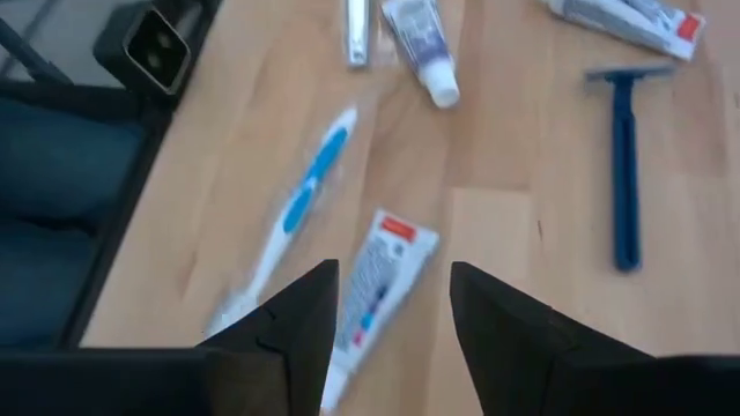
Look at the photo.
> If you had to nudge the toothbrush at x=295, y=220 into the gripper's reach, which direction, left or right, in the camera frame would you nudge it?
right
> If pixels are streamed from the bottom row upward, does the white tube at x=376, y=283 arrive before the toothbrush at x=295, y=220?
yes
